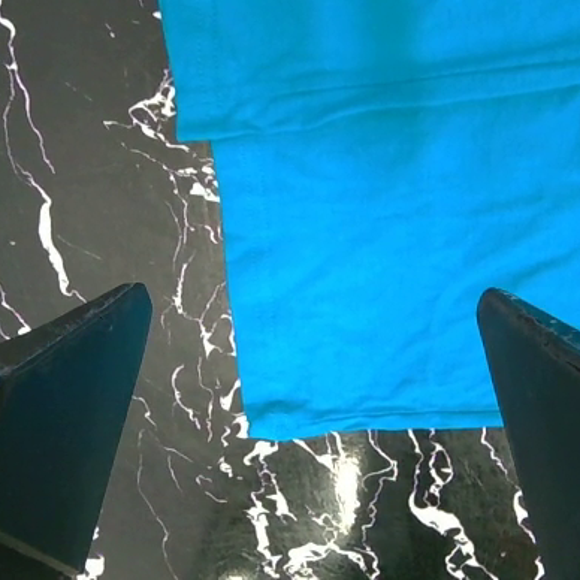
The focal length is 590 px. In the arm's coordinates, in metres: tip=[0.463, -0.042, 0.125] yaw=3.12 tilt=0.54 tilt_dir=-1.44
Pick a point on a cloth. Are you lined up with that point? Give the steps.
Cloth: pixel (462, 78)
Going straight down, the gripper lands at: (338, 187)
Offset right in the picture ≈ 0.048 m
Offset up in the picture ≈ 0.048 m
Picture right, in the arm's axes = (cos(yaw), sin(yaw)) = (cos(3.12), sin(3.12)) = (-1.000, 0.022)
Picture up, in the arm's axes = (-sin(yaw), cos(yaw)) = (-0.022, -1.000)
Move = offset right * picture right + offset up * picture up = 0.048 * (-1.000, 0.022) + 0.048 * (-0.022, -1.000) = (-0.049, -0.047) m
New position = tip + move = (0.463, -0.042) + (-0.049, -0.047) = (0.414, -0.089) m
Distance to move = sqrt((-0.049)^2 + (-0.047)^2) = 0.068 m
Lined up (within 0.02 m)? 0.068 >= 0.02, so no
